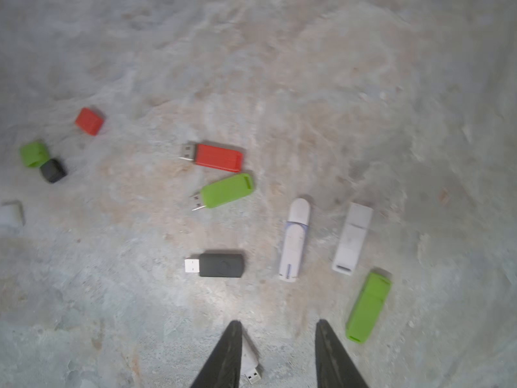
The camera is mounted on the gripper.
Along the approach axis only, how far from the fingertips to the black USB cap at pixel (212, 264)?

around 3.5 inches

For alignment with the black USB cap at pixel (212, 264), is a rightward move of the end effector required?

nope

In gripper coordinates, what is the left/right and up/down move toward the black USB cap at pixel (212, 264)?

left: 2.3 inches; down: 1.7 inches

